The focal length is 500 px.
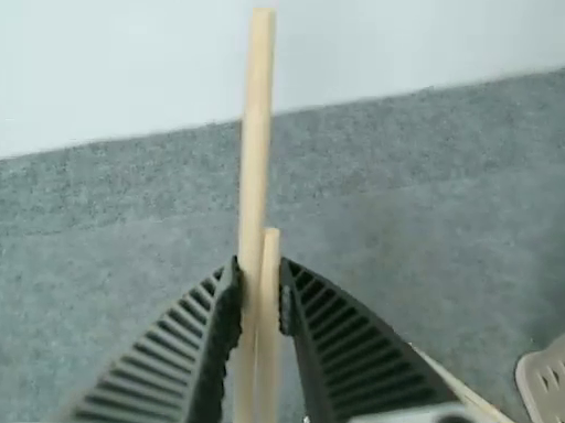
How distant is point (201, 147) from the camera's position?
0.465 metres

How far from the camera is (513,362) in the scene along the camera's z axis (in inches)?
13.96

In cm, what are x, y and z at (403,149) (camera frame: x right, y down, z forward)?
(11.1, -5.7, 45.5)

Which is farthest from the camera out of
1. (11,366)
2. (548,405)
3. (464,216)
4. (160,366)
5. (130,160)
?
(130,160)

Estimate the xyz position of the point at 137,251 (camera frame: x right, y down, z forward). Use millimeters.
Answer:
(-119, 33, 411)

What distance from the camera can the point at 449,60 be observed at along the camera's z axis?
463 mm

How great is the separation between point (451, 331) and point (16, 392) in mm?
314

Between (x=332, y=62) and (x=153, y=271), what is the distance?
238mm

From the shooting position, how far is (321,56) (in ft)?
1.425

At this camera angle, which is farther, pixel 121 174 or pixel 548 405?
pixel 121 174

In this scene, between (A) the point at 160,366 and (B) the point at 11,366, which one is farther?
(B) the point at 11,366

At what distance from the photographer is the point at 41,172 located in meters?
0.457

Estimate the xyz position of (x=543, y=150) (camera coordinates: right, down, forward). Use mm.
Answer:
(235, -55, 448)

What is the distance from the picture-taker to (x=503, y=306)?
1.232 ft

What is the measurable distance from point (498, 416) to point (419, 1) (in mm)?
317

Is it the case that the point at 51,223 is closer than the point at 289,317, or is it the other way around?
the point at 289,317

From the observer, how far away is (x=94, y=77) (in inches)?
16.23

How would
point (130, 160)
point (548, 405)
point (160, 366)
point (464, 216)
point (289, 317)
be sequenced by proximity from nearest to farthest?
point (160, 366) < point (289, 317) < point (548, 405) < point (464, 216) < point (130, 160)

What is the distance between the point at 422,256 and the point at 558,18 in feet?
0.833

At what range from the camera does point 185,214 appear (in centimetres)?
42.8

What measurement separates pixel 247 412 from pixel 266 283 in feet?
0.124

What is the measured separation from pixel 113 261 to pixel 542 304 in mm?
334

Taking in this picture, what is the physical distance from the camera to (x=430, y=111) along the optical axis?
1.563ft
